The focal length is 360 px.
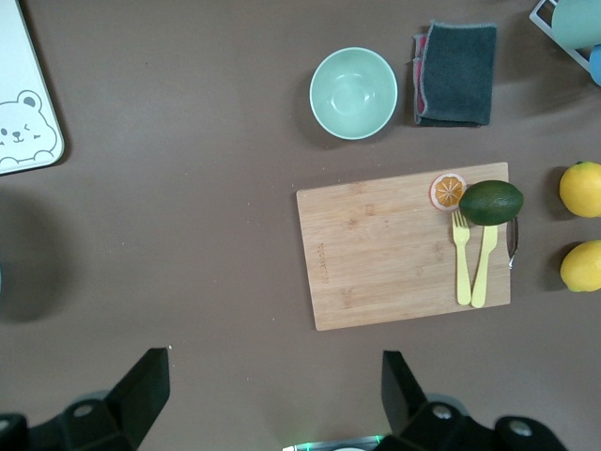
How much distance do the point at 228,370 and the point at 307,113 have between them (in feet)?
1.507

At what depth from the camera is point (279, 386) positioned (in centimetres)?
65.0

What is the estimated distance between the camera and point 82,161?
569 mm

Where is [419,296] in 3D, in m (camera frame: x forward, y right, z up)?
(0.603, 0.193, -0.115)

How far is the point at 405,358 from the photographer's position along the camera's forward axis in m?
0.639

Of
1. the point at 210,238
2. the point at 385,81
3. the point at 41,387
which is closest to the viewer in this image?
the point at 385,81

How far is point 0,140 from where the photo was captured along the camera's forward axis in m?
0.559

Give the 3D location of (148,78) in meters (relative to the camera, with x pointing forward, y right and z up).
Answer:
(0.544, -0.232, 0.224)

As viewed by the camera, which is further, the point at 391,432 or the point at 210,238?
the point at 391,432

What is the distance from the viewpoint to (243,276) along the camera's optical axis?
1.995ft

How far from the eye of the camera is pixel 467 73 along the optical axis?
0.528m

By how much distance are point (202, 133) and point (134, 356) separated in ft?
1.330

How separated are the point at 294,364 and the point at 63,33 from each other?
0.636 meters

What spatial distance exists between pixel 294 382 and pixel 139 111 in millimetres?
522

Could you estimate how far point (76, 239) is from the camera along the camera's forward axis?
1.948ft

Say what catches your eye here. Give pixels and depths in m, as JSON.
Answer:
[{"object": "wooden cutting board", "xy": [404, 250], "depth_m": 0.586}]

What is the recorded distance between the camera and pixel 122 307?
24.34 inches

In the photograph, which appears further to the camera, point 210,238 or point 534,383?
point 534,383
